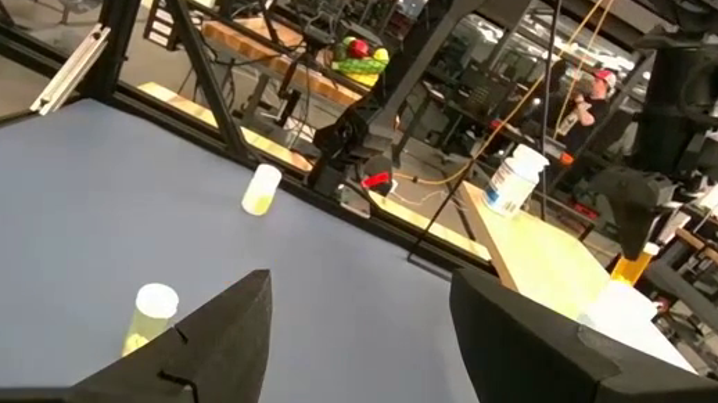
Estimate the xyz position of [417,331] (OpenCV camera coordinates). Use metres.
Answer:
(0.069, 0.154, 0.535)

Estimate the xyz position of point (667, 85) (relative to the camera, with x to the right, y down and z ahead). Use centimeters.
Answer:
(27.7, -10.4, 42.5)

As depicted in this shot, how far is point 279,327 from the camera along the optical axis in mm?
423

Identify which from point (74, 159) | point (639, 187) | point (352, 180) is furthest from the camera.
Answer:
point (352, 180)

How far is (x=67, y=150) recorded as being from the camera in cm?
50.2

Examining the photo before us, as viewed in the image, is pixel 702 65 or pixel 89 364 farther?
pixel 702 65

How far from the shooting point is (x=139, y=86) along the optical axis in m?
0.713

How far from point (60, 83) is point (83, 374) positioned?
1.424 feet

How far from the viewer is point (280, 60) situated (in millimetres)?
1708

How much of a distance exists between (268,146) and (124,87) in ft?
0.790

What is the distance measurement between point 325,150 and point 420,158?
10.285ft

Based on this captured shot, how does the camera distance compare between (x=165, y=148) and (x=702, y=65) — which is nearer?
(x=702, y=65)

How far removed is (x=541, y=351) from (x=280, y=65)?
5.778 feet

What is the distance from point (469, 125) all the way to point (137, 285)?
3677 mm

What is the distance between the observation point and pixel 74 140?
0.525 m

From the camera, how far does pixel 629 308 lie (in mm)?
288

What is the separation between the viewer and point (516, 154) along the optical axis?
1.836 feet

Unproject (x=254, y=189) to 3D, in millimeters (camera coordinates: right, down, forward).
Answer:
(-134, -16, 572)

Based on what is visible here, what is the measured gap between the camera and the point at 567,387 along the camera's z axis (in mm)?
69

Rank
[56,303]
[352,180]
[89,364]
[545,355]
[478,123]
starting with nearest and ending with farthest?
[545,355] < [89,364] < [56,303] < [352,180] < [478,123]

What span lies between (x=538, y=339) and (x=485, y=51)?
3.972m

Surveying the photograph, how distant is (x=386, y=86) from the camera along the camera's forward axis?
0.639 metres
